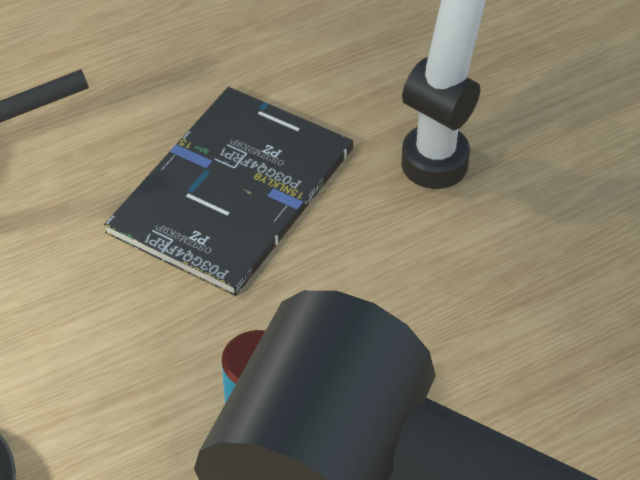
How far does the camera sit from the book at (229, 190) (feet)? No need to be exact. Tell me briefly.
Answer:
Close to 5 feet.
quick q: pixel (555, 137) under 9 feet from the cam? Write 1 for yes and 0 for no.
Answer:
1
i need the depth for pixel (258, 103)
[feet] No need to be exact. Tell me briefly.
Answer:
Depth: 6 feet.
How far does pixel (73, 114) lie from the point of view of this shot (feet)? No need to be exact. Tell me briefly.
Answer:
Around 6 feet.
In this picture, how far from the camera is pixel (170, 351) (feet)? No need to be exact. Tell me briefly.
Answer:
It's 5 feet away.
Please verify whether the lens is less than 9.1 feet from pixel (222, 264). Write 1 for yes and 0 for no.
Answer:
1
